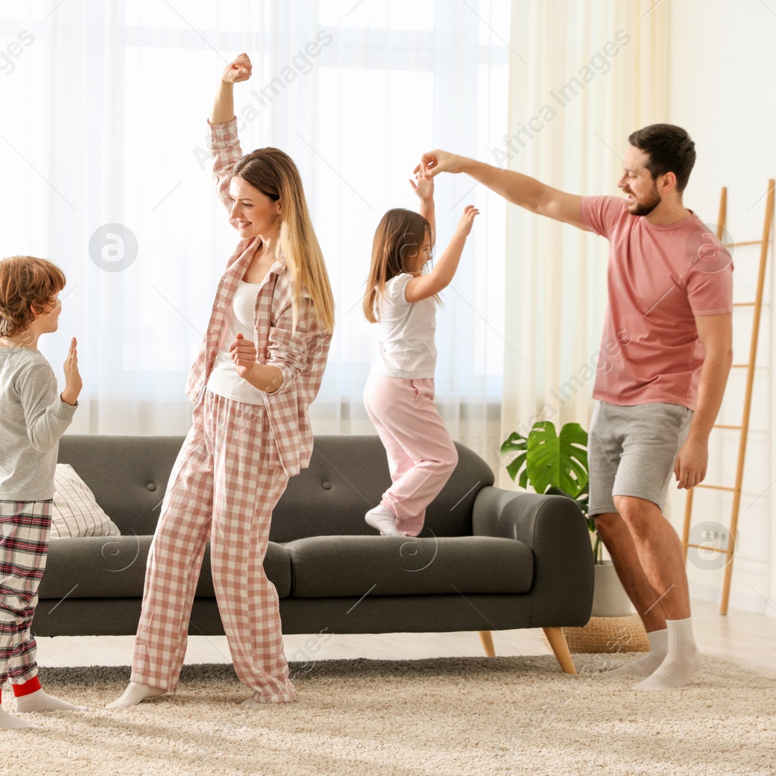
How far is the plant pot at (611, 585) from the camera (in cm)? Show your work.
Edge pixels: (609, 560), (609, 617)
Physical span ≈ 18.6 cm
Span in pixels = 617 − 560 = 57 px
Focal length ≈ 1140 px
Distance from the camera = focal length × physical span ÷ span in pixels = 1140 × 18.6 ÷ 57 = 372.0 cm
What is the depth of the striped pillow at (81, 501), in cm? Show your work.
Edge pixels: (66, 464), (66, 538)
Physical span ≈ 22.0 cm
Span in pixels = 538 − 464 = 74 px
Distance from the camera = focal length × physical span ÷ span in pixels = 1140 × 22.0 ÷ 74 = 338.9 cm
